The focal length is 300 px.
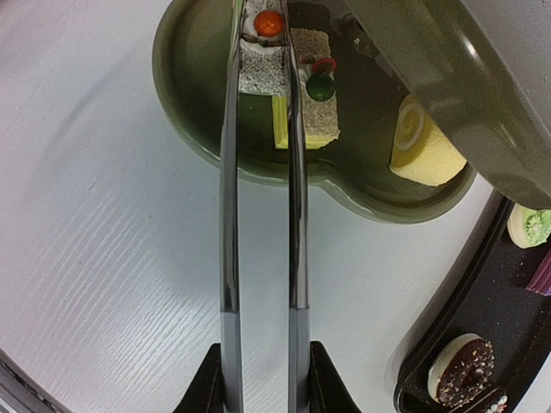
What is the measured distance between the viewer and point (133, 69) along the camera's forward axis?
16.0 centimetres

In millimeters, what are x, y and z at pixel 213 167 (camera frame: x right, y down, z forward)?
(-33, -23, 171)

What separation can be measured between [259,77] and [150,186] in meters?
0.091

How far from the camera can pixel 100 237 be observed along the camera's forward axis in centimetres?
16.0

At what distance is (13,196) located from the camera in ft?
0.480

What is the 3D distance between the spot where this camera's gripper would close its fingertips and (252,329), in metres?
0.089

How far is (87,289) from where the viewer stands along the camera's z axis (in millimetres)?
158

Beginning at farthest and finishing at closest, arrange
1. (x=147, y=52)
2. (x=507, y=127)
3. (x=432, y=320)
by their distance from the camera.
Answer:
(x=432, y=320), (x=147, y=52), (x=507, y=127)

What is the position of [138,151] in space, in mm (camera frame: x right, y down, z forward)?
(-78, -33, 163)

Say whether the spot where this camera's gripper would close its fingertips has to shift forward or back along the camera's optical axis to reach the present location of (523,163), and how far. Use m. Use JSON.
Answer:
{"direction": "back", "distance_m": 0.052}

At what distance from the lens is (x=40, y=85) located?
5.80 inches

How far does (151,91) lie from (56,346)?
0.606 feet

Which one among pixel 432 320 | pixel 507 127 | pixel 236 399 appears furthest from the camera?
pixel 432 320

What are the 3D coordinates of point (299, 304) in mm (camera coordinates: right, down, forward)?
(8, 27, 79)

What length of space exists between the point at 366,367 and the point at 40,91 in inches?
12.08

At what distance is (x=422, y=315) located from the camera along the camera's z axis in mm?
202

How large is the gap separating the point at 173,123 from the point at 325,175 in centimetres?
9.3

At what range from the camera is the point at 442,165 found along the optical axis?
16.1 cm

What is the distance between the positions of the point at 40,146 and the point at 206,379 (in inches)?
6.90

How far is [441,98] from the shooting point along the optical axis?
4.5 centimetres

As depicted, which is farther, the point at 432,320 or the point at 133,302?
the point at 432,320

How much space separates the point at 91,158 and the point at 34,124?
0.054 meters

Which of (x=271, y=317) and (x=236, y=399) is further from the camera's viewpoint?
(x=271, y=317)

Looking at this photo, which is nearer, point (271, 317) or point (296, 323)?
point (296, 323)

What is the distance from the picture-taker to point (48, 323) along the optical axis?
0.500 feet

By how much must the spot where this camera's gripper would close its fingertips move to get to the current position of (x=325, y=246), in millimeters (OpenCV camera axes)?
(37, -27, 92)

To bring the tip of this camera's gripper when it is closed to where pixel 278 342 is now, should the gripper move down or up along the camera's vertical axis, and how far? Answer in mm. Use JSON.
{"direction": "down", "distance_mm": 37}
